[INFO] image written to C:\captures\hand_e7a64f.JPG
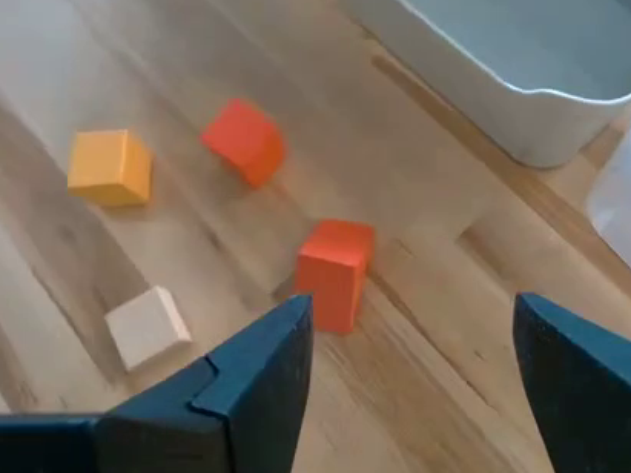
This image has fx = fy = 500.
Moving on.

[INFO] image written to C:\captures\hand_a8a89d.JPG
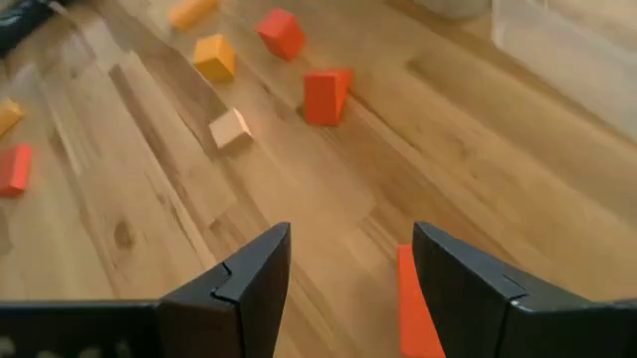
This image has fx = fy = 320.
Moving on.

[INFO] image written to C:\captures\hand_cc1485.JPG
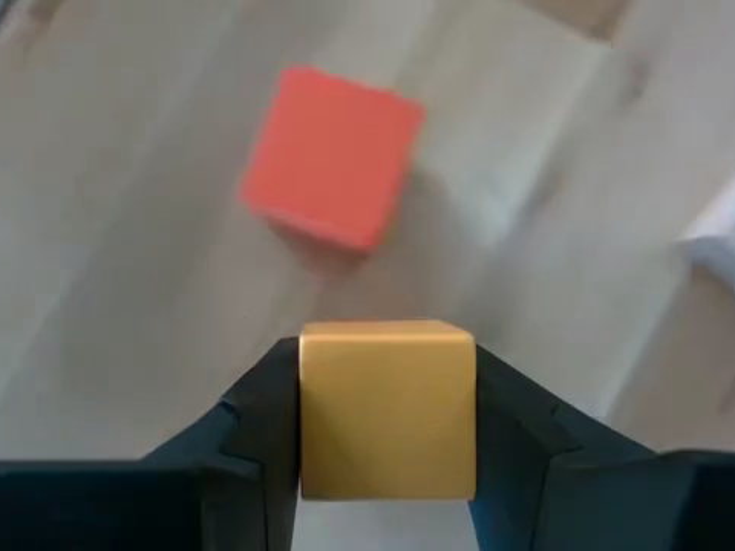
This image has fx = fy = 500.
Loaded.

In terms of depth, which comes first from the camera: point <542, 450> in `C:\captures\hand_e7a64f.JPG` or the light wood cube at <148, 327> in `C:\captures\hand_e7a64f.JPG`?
Of point <542, 450> in `C:\captures\hand_e7a64f.JPG` and the light wood cube at <148, 327> in `C:\captures\hand_e7a64f.JPG`, nearest the camera position is point <542, 450> in `C:\captures\hand_e7a64f.JPG`.
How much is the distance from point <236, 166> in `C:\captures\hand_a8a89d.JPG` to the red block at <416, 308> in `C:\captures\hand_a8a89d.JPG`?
A straight line from point <236, 166> in `C:\captures\hand_a8a89d.JPG` to the red block at <416, 308> in `C:\captures\hand_a8a89d.JPG` would be 19 cm long.
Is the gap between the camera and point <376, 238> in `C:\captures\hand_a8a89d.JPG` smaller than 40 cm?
yes
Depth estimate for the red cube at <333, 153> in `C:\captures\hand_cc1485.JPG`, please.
In camera coordinates, the red cube at <333, 153> in `C:\captures\hand_cc1485.JPG` has a depth of 10 cm.
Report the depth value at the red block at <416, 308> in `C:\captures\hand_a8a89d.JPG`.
Measured from the camera, the red block at <416, 308> in `C:\captures\hand_a8a89d.JPG` is 20 cm away.
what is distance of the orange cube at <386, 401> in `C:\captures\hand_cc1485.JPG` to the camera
From where the picture was taken, the orange cube at <386, 401> in `C:\captures\hand_cc1485.JPG` is about 8 cm away.
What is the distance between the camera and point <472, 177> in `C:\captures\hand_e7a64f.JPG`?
Along the camera's viewing axis, point <472, 177> in `C:\captures\hand_e7a64f.JPG` is 26 cm out.
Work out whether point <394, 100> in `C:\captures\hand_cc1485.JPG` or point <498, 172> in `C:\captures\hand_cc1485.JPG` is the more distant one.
Looking at point <394, 100> in `C:\captures\hand_cc1485.JPG` and point <498, 172> in `C:\captures\hand_cc1485.JPG`, the one further back is point <498, 172> in `C:\captures\hand_cc1485.JPG`.
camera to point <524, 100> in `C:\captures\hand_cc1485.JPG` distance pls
From the lens, point <524, 100> in `C:\captures\hand_cc1485.JPG` is about 13 cm away.
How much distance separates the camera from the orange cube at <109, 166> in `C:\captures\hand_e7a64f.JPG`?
Seen from the camera, the orange cube at <109, 166> in `C:\captures\hand_e7a64f.JPG` lies at a depth of 27 cm.
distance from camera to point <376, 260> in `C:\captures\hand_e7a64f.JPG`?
Along the camera's viewing axis, point <376, 260> in `C:\captures\hand_e7a64f.JPG` is 26 cm out.
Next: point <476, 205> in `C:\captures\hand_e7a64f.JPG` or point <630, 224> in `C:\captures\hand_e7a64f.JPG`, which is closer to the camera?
From the camera's viewpoint, the closer of point <476, 205> in `C:\captures\hand_e7a64f.JPG` and point <630, 224> in `C:\captures\hand_e7a64f.JPG` is point <630, 224> in `C:\captures\hand_e7a64f.JPG`.
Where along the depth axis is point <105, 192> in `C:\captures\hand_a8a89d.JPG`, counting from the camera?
The scene depth at point <105, 192> in `C:\captures\hand_a8a89d.JPG` is 33 cm.
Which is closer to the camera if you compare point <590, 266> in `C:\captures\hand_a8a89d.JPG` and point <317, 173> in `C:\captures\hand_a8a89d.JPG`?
Looking at point <590, 266> in `C:\captures\hand_a8a89d.JPG` and point <317, 173> in `C:\captures\hand_a8a89d.JPG`, the camera sits closer to point <590, 266> in `C:\captures\hand_a8a89d.JPG`.
